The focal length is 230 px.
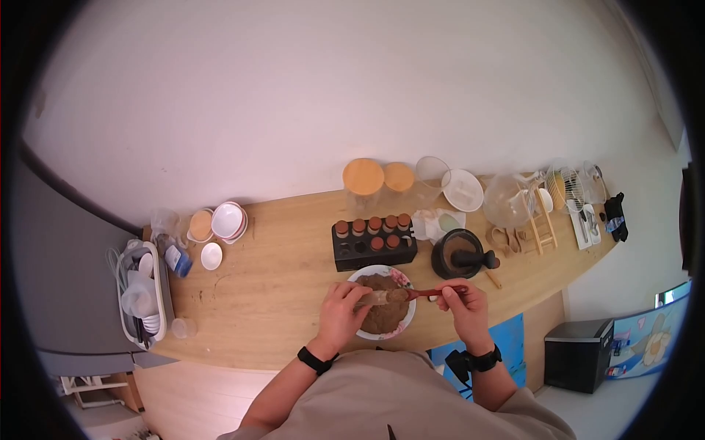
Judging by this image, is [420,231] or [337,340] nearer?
[337,340]

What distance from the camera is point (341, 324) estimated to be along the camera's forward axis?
36.7 centimetres

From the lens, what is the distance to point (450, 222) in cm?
66.1

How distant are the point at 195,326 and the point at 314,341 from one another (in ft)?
1.547

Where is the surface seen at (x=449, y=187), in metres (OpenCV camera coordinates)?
(0.314, -0.104, 0.689)

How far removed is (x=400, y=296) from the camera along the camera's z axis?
0.399m

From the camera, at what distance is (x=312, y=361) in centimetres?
33.7

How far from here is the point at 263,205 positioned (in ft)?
2.234

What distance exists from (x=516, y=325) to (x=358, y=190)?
1.437 m

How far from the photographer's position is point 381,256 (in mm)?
566

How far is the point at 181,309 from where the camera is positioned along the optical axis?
54.9 cm

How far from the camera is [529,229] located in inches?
23.60

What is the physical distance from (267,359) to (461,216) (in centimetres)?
73.0

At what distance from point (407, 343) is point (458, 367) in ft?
0.827

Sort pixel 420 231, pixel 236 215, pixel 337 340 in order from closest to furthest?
pixel 337 340
pixel 236 215
pixel 420 231

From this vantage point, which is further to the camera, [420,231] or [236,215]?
[420,231]

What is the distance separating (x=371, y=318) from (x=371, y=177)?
0.347m

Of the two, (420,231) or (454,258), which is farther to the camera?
(420,231)

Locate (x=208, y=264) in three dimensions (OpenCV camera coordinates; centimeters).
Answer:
(-45.6, 14.1, 59.3)

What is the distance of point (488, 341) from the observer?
284mm

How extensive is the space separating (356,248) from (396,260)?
0.376 ft

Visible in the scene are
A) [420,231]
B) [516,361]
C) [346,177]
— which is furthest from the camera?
[516,361]

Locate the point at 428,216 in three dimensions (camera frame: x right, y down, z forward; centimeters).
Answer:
(22.7, -0.9, 65.5)
